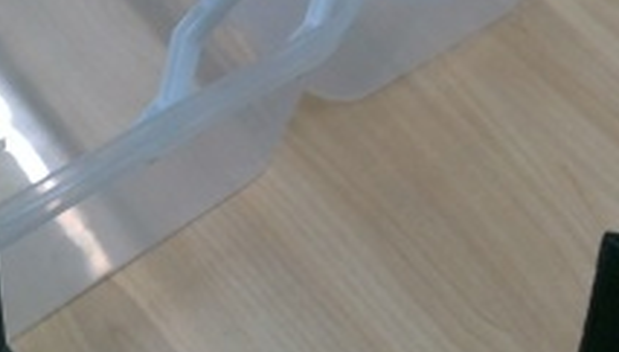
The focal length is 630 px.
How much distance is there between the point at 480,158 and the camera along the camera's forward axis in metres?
0.328

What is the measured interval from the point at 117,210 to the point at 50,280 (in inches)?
1.39

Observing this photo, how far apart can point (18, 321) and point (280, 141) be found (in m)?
0.143

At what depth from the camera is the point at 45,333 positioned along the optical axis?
0.229 metres

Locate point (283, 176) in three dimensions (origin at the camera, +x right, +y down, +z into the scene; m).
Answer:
(-0.013, 0.000, 0.293)

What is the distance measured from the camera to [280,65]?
0.651ft

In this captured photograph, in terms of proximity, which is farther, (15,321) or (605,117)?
(605,117)

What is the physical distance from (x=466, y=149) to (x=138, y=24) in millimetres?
176

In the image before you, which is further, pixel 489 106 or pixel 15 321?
pixel 489 106

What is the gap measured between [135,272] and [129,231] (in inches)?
0.80

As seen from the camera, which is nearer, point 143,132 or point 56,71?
point 143,132

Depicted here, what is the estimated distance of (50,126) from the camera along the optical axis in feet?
0.898

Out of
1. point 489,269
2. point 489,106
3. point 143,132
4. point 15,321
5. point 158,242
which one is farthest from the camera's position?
point 489,106

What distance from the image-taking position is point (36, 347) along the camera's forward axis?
22.6cm

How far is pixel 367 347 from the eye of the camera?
263mm

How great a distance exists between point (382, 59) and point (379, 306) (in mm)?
111

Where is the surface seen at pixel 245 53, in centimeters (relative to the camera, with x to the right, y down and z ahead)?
(-3.3, -6.2, 32.3)

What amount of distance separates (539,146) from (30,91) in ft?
0.832

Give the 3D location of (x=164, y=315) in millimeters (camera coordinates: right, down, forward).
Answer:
(-58, 56, 246)

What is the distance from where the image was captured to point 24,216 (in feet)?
0.500

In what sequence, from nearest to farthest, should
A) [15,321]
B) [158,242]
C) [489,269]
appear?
1. [15,321]
2. [158,242]
3. [489,269]

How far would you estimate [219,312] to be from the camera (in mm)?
253

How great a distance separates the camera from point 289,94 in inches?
9.99
